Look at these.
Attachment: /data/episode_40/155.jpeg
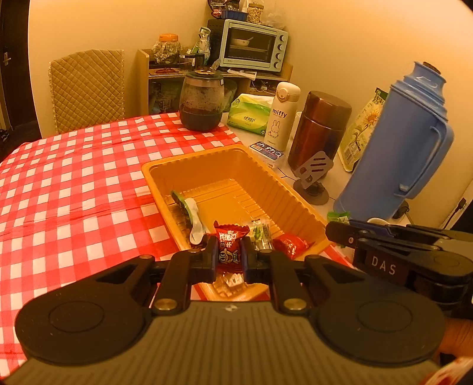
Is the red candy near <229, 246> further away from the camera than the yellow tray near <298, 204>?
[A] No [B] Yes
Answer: A
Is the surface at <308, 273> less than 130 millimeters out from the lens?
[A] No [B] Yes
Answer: B
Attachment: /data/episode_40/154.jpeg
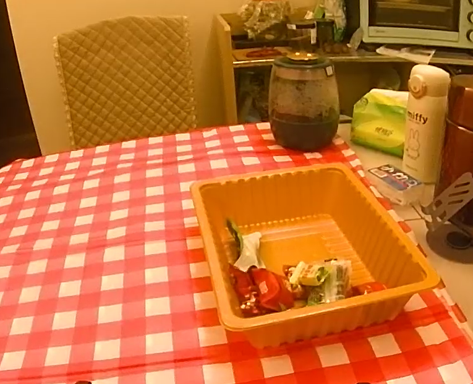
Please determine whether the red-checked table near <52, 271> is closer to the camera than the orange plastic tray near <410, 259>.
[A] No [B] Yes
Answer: A
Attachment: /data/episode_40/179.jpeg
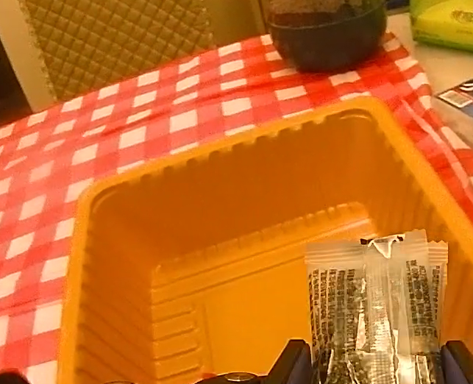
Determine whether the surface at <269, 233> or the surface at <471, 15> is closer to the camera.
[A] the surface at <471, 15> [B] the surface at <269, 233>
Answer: B
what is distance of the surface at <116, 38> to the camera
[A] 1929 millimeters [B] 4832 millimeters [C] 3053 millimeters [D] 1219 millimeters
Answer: D
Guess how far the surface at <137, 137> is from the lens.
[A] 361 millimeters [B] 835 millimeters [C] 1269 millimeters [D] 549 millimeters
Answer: D
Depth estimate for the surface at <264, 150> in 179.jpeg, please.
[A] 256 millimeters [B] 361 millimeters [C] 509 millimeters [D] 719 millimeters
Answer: B
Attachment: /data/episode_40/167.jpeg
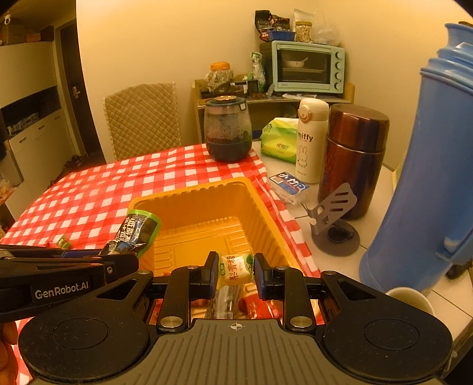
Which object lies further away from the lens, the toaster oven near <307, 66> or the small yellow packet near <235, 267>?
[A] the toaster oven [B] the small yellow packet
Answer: A
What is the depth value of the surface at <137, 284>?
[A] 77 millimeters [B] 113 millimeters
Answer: A
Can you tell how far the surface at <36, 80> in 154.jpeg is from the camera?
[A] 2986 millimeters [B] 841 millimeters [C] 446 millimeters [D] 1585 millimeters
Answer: D
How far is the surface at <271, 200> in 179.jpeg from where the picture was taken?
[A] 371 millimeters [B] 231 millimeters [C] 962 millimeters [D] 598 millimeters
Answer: A
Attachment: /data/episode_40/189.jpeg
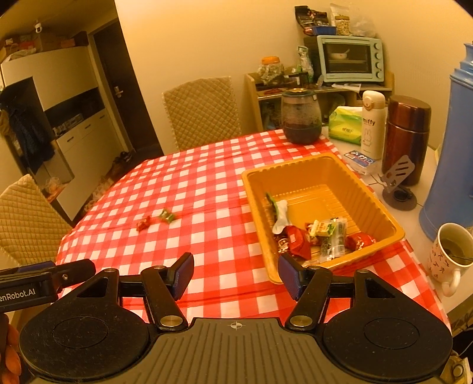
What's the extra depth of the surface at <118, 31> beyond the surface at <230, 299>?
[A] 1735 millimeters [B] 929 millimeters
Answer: A
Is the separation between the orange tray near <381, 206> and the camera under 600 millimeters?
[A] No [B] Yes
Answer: B
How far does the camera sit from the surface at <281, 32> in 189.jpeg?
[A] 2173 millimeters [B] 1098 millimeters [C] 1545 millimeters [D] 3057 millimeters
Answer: B
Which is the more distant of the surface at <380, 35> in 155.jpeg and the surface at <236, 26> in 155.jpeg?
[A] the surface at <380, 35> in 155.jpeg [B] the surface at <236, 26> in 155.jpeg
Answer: B
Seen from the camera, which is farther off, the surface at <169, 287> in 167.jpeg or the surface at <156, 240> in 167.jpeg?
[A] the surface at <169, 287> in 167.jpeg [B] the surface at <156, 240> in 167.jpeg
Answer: B
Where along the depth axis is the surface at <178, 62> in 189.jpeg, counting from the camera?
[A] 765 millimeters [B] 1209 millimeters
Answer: B
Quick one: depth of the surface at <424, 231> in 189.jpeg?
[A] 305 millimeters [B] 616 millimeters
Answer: A
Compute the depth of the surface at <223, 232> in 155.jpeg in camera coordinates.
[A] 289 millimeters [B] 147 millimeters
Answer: B
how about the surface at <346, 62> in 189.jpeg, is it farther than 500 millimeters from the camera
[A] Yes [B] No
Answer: A
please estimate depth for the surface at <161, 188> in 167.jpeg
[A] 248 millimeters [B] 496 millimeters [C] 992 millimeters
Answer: B
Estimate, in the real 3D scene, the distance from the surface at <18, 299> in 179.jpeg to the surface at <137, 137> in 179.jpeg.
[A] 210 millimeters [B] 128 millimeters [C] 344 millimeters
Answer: A
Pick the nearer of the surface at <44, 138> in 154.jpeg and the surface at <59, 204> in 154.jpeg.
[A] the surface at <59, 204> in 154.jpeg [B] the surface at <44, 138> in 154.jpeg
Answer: A
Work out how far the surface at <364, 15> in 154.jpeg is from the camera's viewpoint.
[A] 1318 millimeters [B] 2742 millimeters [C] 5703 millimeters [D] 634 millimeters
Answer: A
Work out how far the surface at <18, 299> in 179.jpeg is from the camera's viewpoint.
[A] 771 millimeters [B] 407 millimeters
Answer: B
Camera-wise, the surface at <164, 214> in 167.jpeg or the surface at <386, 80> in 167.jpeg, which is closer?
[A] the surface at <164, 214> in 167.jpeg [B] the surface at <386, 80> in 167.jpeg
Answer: A
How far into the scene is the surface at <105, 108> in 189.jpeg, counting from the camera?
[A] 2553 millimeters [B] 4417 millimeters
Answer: A
